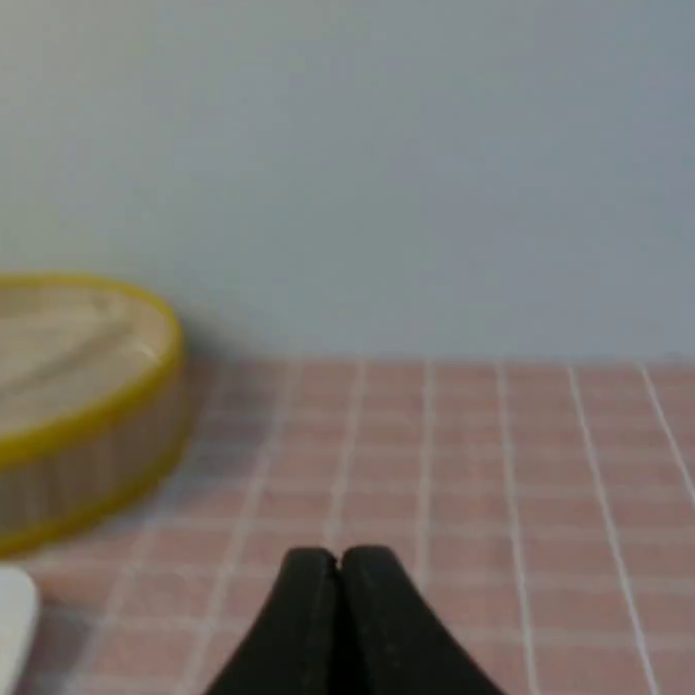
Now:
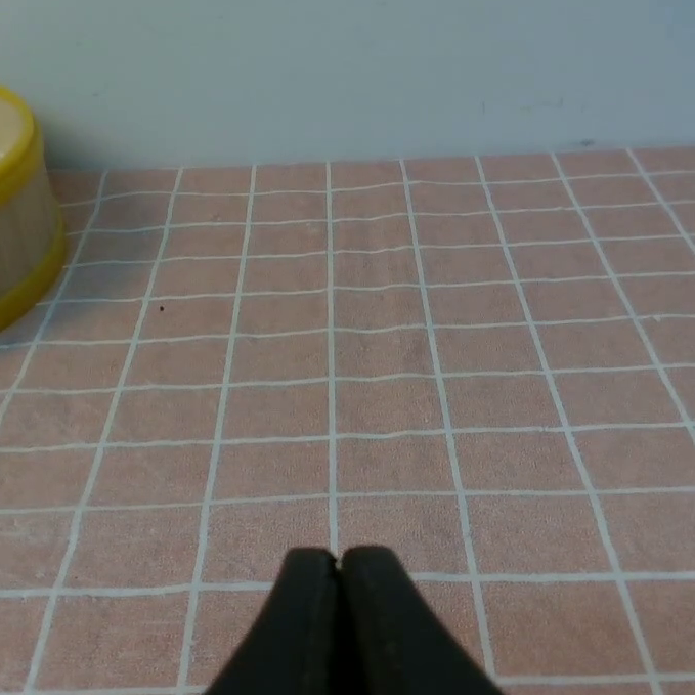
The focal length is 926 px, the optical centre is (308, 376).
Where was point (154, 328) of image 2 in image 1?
[261, 513]
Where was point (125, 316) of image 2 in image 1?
[236, 499]
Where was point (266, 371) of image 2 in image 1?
hidden
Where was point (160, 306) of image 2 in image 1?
[268, 492]
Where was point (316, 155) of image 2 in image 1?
[419, 353]
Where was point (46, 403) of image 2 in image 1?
[161, 583]
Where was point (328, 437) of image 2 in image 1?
hidden
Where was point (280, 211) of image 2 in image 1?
[383, 407]
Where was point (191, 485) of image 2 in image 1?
hidden
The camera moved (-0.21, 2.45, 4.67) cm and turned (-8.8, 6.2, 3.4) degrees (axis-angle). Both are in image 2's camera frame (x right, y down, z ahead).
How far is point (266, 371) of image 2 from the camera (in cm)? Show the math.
Same point in image 1: hidden, so can't triangulate
Depth: about 42.0 cm
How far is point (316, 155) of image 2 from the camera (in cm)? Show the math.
Same point in image 1: (419, 353)
Lens distortion: small
With the camera's turn undone = (419, 353) rotated by (8.8, -6.2, -3.4) degrees = (313, 206)
Parallax in y = 206 - 155 = 51 px
Pixels from centre = 206 - 376 = -170 px
Depth = (focal length * move down - pixels from centre * move ahead) / parallax = (926 * 2.45 - (-170) * 4.67) / 51 = (2268.7 - (-793.9)) / 51 = 3062.6 / 51 = 60.1 cm
